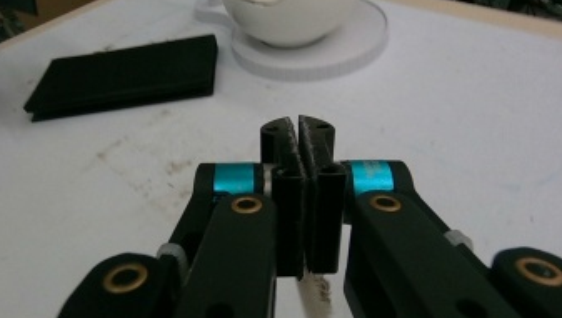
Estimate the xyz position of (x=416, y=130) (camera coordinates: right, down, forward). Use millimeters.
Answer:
(104, -22, 284)

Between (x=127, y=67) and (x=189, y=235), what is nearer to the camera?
(x=189, y=235)

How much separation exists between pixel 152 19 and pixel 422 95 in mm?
367

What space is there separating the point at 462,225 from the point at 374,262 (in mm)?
182

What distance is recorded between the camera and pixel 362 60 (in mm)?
348

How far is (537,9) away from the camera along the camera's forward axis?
1671 millimetres

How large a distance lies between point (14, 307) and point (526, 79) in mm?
416

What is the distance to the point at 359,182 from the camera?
0.295 ft

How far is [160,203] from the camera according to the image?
25.8 centimetres

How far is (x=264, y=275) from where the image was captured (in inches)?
2.20

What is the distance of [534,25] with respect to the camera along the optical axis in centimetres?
38.4

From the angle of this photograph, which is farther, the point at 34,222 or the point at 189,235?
the point at 34,222

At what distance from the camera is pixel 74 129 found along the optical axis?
0.332 meters

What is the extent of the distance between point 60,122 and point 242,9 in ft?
0.673

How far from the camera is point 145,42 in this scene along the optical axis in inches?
17.37

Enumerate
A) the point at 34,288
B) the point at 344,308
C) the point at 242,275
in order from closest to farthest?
the point at 242,275 → the point at 344,308 → the point at 34,288

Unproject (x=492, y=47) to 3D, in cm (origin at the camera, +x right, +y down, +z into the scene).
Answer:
(19.9, -10.5, 35.1)
